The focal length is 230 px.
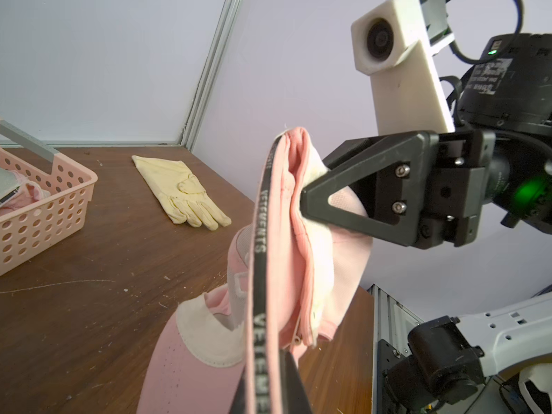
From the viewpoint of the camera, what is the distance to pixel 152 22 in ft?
1.63

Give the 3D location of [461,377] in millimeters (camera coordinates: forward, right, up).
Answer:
(306, 241, -207)

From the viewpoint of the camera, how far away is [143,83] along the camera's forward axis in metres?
0.55

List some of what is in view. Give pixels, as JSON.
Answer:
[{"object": "black lettered band", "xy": [259, 243]}]

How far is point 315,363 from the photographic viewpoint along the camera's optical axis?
359 mm

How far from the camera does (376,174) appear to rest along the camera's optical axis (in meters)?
0.16

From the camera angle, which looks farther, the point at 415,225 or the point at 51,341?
the point at 51,341

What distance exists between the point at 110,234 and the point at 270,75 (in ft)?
1.76

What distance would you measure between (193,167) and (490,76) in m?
0.62

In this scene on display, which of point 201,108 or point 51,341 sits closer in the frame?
point 51,341

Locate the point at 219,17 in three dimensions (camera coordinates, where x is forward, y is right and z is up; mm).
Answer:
(634, -148, 454)

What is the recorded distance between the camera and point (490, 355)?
0.990 feet

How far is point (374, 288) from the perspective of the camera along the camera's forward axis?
64.5 centimetres

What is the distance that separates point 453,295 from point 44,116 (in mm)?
955

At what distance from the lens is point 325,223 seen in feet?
0.43

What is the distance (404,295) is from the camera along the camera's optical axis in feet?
2.10

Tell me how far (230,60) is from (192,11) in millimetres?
143

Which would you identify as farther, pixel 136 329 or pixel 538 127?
pixel 136 329
